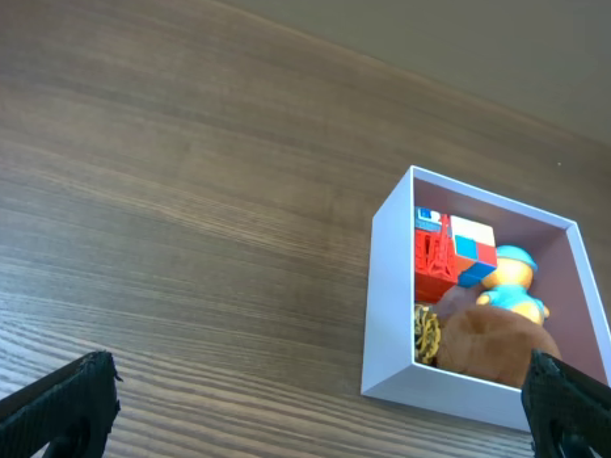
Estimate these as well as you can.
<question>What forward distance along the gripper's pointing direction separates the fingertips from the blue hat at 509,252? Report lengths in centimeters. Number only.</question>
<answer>31.3</answer>
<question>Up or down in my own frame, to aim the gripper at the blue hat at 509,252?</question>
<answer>down</answer>
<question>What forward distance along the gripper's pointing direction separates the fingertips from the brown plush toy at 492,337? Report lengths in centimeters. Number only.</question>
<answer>20.0</answer>
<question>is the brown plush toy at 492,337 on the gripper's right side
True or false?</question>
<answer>True.</answer>
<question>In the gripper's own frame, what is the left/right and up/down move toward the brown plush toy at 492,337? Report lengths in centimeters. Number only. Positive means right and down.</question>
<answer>13.9, 16.4</answer>
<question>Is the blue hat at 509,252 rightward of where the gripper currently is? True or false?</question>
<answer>True.</answer>
